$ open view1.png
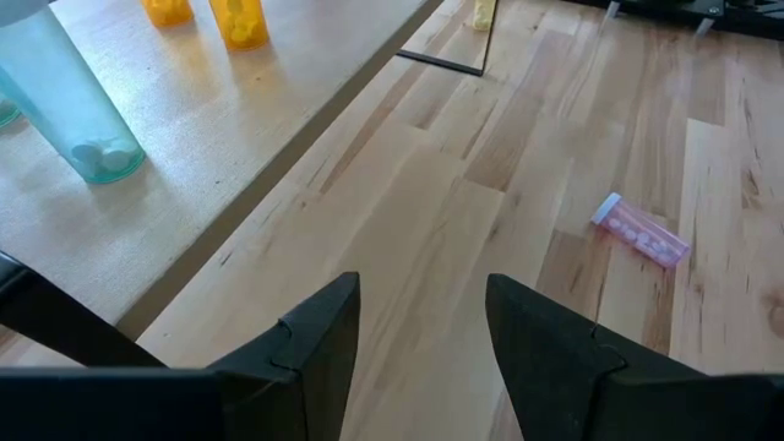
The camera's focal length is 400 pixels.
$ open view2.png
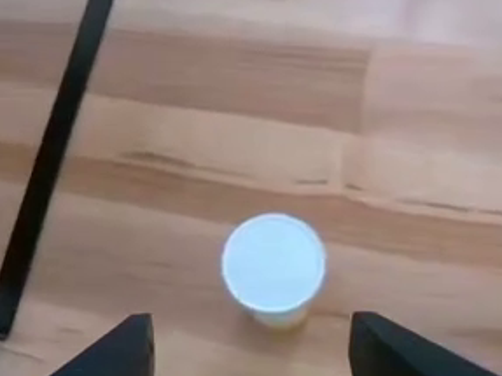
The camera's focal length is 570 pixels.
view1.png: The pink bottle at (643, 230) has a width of 0.024 metres.
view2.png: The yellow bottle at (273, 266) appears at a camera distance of 0.144 metres.
